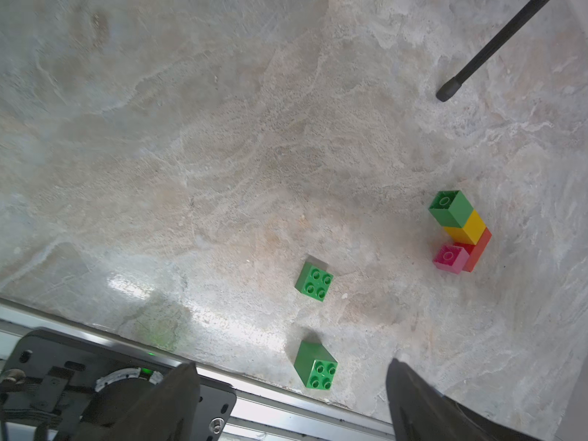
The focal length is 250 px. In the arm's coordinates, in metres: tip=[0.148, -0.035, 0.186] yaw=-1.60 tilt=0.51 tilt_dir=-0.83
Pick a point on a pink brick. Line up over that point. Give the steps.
Pink brick: at (451, 258)
Spot straight below the gripper: (229, 262)
Gap right in the picture ~ 0.300 m
Gap up in the picture ~ -0.015 m
Picture right, in the arm's axes = (cos(yaw), sin(yaw)) = (cos(-1.60), sin(-1.60)) = (-0.029, -1.000)
Picture up, in the arm's axes = (-sin(yaw), cos(yaw)) = (1.000, -0.029)
Move = gap right * picture right + gap up * picture up = 0.300 * (-0.029, -1.000) + (-0.015) * (1.000, -0.029) = (-0.024, -0.300) m
Target = tip + move = (0.148, -0.035) + (-0.024, -0.300) = (0.124, -0.335) m
Length of the move = sqrt((-0.024)**2 + (-0.300)**2) = 0.301 m
Lined up already (within 0.02 m)? 0.301 >= 0.02, so no
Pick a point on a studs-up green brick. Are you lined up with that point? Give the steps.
Studs-up green brick: at (314, 365)
Spot straight below the gripper: (229, 262)
Gap right in the picture ~ 0.082 m
Gap up in the picture ~ -0.107 m
Picture right, in the arm's axes = (cos(yaw), sin(yaw)) = (cos(-1.60), sin(-1.60)) = (-0.029, -1.000)
Picture up, in the arm's axes = (-sin(yaw), cos(yaw)) = (1.000, -0.029)
Move = gap right * picture right + gap up * picture up = 0.082 * (-0.029, -1.000) + (-0.107) * (1.000, -0.029) = (-0.109, -0.079) m
Target = tip + move = (0.148, -0.035) + (-0.109, -0.079) = (0.039, -0.114) m
Length of the move = sqrt((-0.109)**2 + (-0.079)**2) = 0.135 m
Lined up (within 0.02 m)? 0.135 >= 0.02, so no
